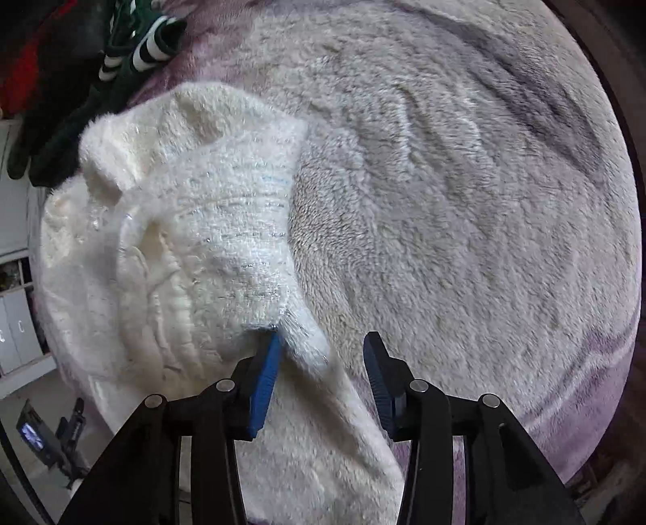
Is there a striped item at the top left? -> Yes, a dark green item with white stripes is at the top left.
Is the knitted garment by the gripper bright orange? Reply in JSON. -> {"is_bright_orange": false, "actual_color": "white"}
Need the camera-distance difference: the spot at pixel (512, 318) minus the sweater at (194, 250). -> ~3.1 centimeters.
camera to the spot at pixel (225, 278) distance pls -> ~11.7 centimeters.
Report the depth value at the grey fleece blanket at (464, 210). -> ~14.2 centimeters.
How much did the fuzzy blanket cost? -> I can't tell the blanket's price from the photo.
